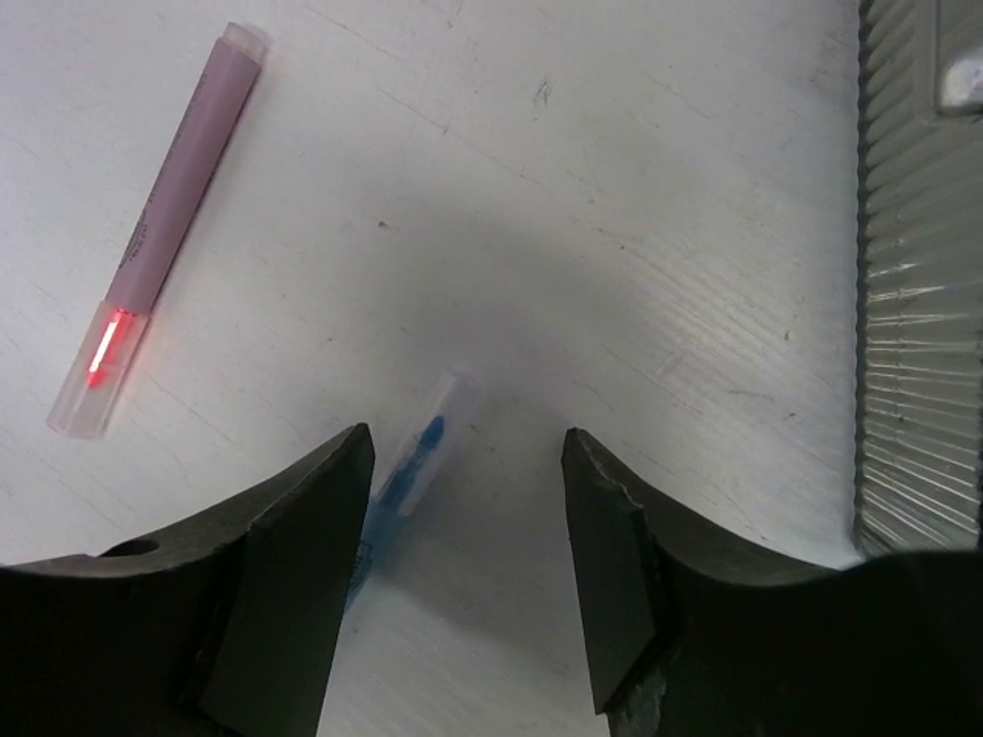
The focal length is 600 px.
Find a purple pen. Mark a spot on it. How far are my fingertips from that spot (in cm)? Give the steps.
Where the fingertips would meet: at (466, 444), depth ≈ 14.9 cm
Purple pen: at (83, 406), depth ≈ 16.6 cm
Ahead = object depth - fingertip depth = 16.6 - 14.9 = 1.7 cm
Right of the fingertips ≈ -10.8 cm
Down from the fingertips ≈ -0.9 cm
Distance = sqrt(ahead^2 + right^2 + down^2) = sqrt(1.7^2 + (-10.8)^2 + (-0.9)^2) = 11.0 cm
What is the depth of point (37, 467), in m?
0.175
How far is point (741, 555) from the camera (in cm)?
7.4
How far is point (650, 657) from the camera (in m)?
0.071
